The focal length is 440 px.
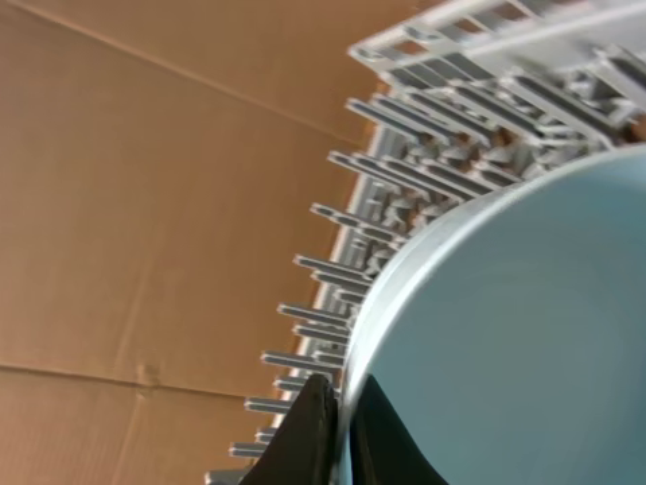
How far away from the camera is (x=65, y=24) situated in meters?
0.44

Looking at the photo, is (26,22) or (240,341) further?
(240,341)

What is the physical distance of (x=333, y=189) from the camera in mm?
583

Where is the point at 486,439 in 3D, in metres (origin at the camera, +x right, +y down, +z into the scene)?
(0.053, 0.063, 0.138)

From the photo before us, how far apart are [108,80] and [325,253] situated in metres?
0.33

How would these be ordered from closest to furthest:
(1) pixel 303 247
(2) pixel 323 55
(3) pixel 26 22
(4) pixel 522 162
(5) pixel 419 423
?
(5) pixel 419 423 → (4) pixel 522 162 → (3) pixel 26 22 → (2) pixel 323 55 → (1) pixel 303 247

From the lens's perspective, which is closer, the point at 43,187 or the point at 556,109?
the point at 556,109

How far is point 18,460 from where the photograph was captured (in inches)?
20.63

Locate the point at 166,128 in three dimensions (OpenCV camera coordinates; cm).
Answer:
(-17.7, -12.9, 49.7)

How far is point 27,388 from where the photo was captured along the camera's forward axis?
0.51 metres

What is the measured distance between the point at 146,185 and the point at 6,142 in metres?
0.14

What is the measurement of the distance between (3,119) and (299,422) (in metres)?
0.51

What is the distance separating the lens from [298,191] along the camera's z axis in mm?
568

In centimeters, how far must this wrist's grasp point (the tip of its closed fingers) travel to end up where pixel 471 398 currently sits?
6.3

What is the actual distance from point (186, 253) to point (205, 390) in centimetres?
19.0

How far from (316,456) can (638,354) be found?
4.83 inches

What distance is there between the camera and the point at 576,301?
132 mm

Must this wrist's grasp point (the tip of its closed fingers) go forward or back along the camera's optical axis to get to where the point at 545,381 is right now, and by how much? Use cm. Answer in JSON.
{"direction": "forward", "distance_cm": 4.4}

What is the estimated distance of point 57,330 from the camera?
19.96 inches

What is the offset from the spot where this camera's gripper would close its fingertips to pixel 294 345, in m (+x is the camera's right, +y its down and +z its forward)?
(-0.042, 0.111, 0.521)

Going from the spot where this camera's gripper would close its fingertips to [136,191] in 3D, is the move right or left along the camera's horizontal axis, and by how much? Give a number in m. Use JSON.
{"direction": "left", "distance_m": 0.214}

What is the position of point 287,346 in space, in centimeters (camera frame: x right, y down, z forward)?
(-5.0, 14.6, 61.3)

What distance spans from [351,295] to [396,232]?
0.08 meters

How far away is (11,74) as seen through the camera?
0.44 meters

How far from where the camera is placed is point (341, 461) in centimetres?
6.1

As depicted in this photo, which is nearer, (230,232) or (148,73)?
(148,73)

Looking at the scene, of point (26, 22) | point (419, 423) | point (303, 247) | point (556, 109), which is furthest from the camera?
point (303, 247)
